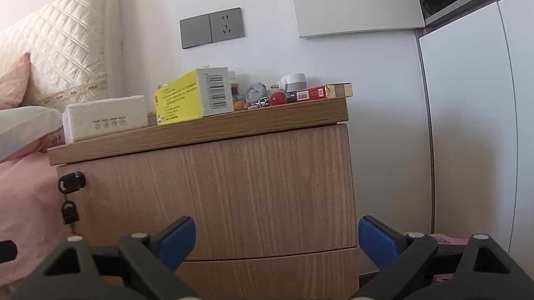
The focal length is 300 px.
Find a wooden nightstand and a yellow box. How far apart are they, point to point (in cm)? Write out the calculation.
Wooden nightstand: at (264, 182), depth ≈ 31.7 cm
Yellow box: at (202, 92), depth ≈ 29.8 cm
Gap in the image plane ≈ 11.4 cm
Depth gap = 31.7 − 29.8 = 1.9 cm
Distance = √(gap in the image plane² + depth gap²) = √(11.4² + 1.9²) = 11.6 cm
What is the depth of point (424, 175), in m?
0.769
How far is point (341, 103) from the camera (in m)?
0.291
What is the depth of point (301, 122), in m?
0.298
